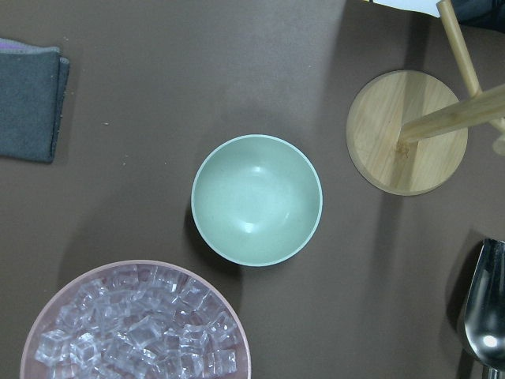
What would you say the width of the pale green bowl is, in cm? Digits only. 13.4
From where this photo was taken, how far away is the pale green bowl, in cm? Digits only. 41.8
